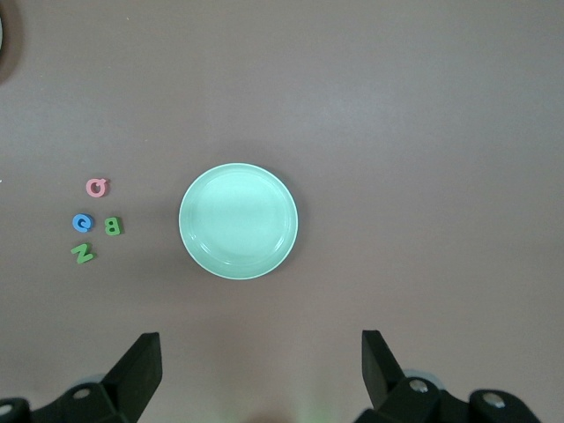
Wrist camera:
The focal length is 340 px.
Quick check: width of the green plate? In inches, please. Digits only.
7.8
